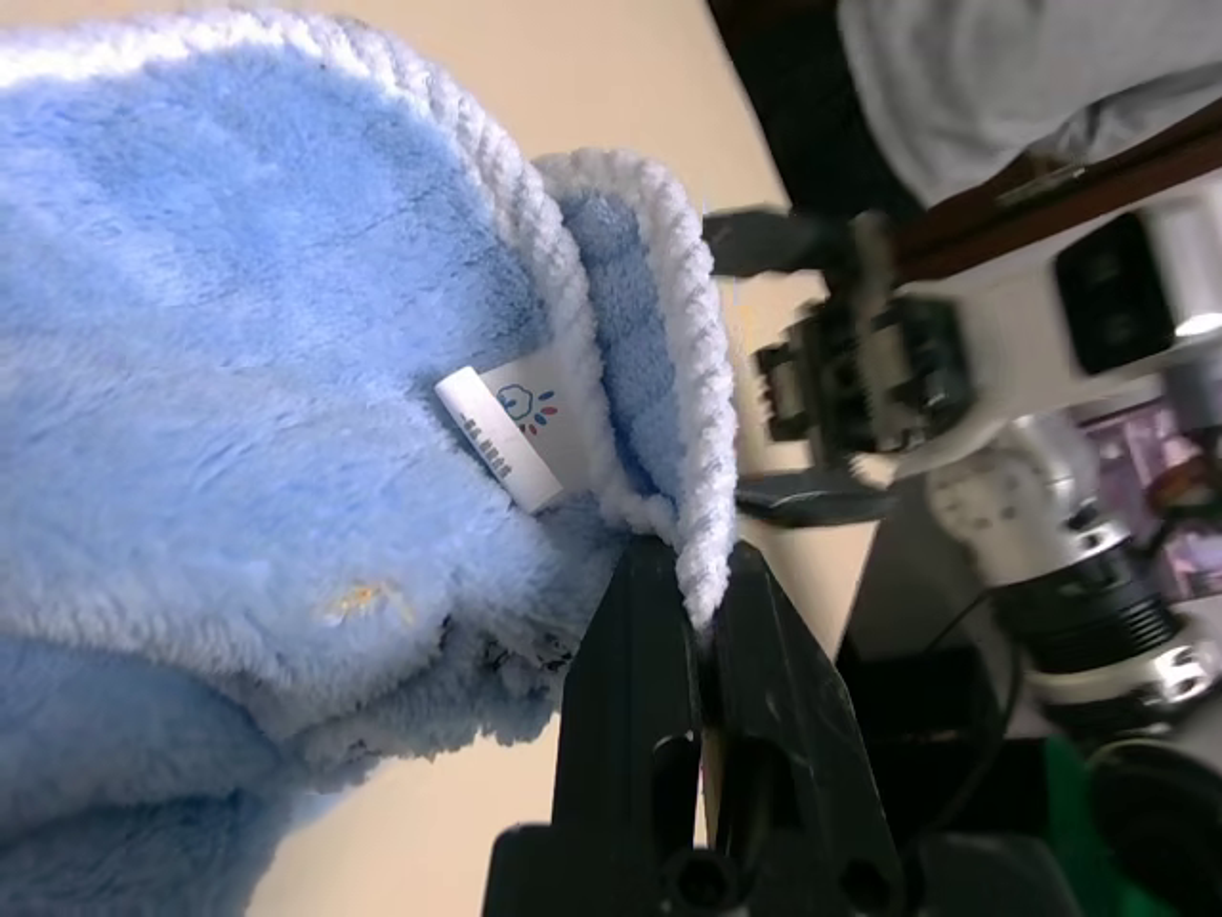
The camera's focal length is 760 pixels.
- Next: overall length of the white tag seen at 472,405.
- 2.7 cm
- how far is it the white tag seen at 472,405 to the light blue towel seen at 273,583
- 4.3 cm
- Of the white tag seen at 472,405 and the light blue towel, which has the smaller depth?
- the light blue towel
